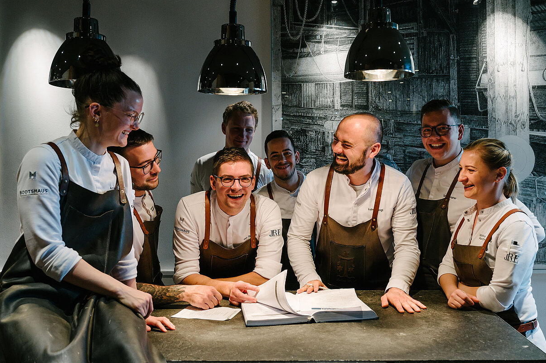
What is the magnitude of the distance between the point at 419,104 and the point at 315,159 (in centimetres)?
96

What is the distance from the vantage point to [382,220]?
262 centimetres

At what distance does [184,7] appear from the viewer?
3.94 metres

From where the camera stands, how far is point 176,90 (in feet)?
13.1

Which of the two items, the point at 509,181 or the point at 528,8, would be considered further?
the point at 528,8

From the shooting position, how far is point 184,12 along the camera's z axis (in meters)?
3.94

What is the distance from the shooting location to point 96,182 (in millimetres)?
1547

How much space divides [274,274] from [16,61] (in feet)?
10.1

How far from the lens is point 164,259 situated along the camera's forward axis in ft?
13.2

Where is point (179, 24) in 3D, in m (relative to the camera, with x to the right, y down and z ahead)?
(-0.80, -1.35, 3.94)

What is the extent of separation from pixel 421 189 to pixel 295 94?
138 centimetres

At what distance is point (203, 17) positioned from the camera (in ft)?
12.9

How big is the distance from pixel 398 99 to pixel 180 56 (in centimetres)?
188

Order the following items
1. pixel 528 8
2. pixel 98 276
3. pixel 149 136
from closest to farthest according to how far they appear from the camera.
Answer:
pixel 98 276, pixel 149 136, pixel 528 8

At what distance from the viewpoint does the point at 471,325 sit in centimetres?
183

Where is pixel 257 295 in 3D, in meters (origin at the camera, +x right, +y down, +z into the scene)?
(-0.07, 0.51, 2.06)

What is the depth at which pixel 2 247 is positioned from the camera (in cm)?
401

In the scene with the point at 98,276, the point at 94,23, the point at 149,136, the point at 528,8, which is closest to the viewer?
the point at 98,276

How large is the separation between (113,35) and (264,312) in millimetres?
3026

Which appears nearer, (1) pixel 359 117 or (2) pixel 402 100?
(1) pixel 359 117

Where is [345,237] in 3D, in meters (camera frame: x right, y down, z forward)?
(0.41, 0.31, 2.61)

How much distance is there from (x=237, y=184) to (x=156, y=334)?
1.00 meters
